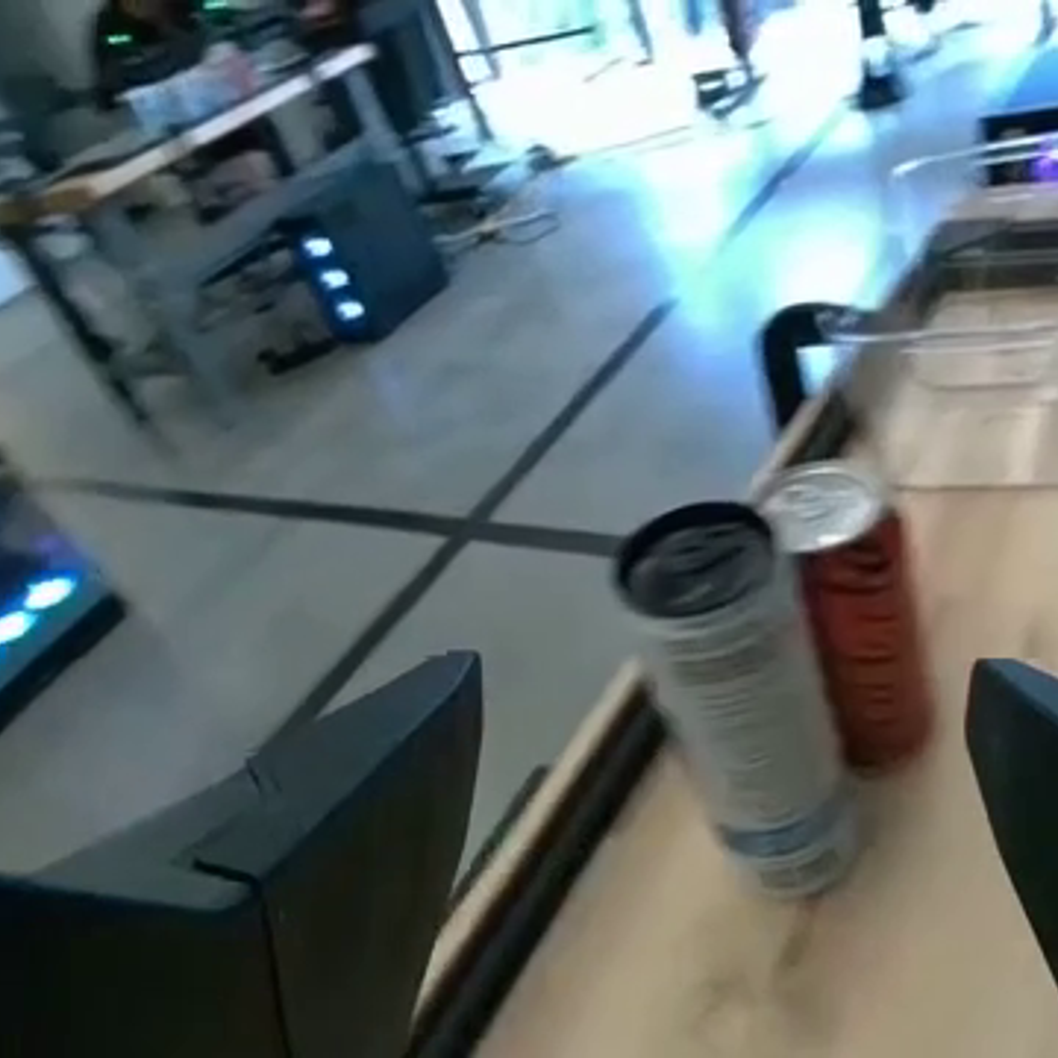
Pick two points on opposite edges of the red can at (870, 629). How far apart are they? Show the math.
Real size: about 13.0 cm
Edge pixels: (817, 466), (911, 754)
Size in pixels = sqrt((911 - 817)^2 + (754 - 466)^2) = 303 px
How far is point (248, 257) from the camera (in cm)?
329.9
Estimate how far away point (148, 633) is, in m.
2.280
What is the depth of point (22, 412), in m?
3.821
